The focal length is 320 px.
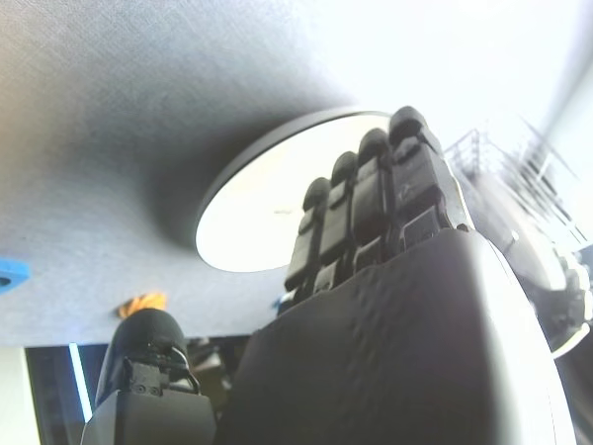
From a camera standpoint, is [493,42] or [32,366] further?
[32,366]

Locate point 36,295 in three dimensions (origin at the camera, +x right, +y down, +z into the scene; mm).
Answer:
(-181, 51, 234)

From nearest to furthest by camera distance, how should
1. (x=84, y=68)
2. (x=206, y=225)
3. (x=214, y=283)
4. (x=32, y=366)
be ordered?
(x=84, y=68)
(x=206, y=225)
(x=214, y=283)
(x=32, y=366)

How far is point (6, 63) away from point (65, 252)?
0.13 m

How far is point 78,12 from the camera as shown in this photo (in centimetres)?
11.7

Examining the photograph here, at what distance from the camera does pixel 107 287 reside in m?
0.27

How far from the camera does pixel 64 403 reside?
0.48 metres

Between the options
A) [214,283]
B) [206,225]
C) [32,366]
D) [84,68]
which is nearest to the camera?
[84,68]

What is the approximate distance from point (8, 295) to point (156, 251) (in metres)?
0.09

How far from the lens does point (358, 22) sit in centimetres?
17.0

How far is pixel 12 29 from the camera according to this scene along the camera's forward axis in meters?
0.11

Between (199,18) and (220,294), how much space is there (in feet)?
1.03

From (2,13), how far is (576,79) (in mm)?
501

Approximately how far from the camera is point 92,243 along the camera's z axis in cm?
21.8

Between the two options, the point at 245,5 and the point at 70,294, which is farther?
the point at 70,294

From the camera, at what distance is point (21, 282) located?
20.3cm

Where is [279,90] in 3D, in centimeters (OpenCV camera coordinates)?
(-0.9, -7.2, 18.3)

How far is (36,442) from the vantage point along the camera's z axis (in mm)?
432

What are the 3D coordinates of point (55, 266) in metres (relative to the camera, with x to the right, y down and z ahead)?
(-0.156, 0.029, 0.220)

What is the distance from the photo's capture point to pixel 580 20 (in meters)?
0.27

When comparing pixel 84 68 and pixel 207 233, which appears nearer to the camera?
pixel 84 68

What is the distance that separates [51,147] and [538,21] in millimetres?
329
